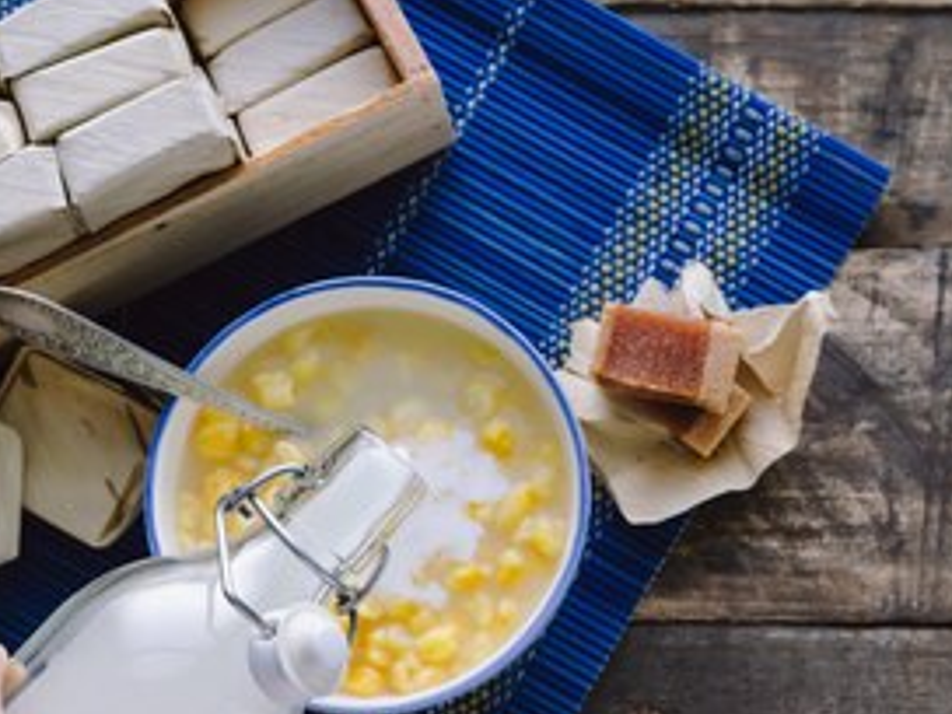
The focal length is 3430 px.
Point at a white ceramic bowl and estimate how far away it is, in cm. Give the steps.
Location: (400, 306)
Edges: (222, 330), (568, 582)
Size in pixels = sqrt((568 - 222)^2 + (582 - 330)^2) = 428 px
Physical size: about 13.2 cm
Distance = focal length * physical size / size in pixels = 3430 * 13.2 / 428 = 105.8 cm
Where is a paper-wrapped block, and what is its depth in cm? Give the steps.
Location: (656, 428)
Edges: (600, 470), (831, 309)
Size in pixels = sqrt((831 - 600)^2 + (470 - 309)^2) = 282 px
Physical size: about 9.0 cm
Distance = focal length * physical size / size in pixels = 3430 * 9.0 / 282 = 109.5 cm
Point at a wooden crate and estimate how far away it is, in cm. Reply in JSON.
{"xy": [222, 190], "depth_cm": 102.6}
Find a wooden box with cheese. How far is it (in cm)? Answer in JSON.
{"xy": [131, 127], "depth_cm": 100.9}
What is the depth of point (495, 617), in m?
1.055
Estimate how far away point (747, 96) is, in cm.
111.1
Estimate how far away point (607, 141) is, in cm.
111.3
